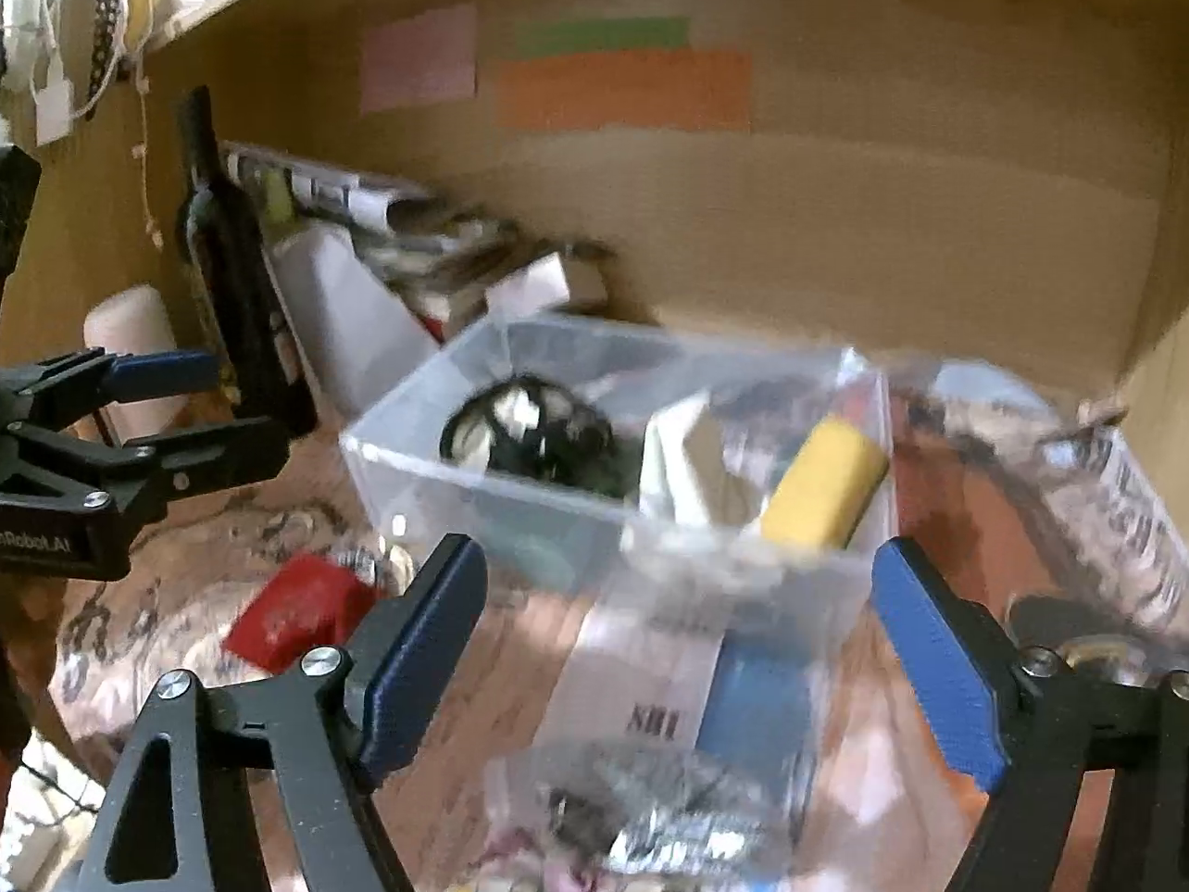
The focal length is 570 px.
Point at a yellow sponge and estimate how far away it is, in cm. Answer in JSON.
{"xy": [823, 492], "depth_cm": 22.6}
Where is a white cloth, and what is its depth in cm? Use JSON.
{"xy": [683, 461], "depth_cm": 24.7}
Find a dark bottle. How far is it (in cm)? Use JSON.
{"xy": [229, 285], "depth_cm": 31.2}
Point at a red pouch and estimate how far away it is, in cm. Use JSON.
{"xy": [299, 609], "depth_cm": 21.2}
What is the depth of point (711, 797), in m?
0.153
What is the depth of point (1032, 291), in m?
0.356
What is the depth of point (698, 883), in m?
0.135
